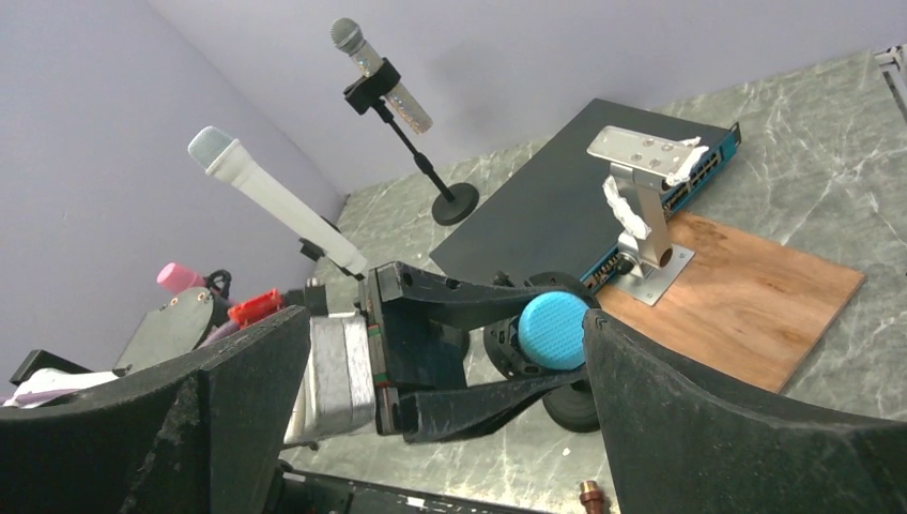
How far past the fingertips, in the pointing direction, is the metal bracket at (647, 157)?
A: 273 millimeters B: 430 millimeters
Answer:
A
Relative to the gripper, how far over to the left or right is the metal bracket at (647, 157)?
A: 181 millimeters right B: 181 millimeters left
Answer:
A
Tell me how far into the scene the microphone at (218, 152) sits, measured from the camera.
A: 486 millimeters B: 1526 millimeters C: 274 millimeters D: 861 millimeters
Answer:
A
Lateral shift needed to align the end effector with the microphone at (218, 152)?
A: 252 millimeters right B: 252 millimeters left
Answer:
B
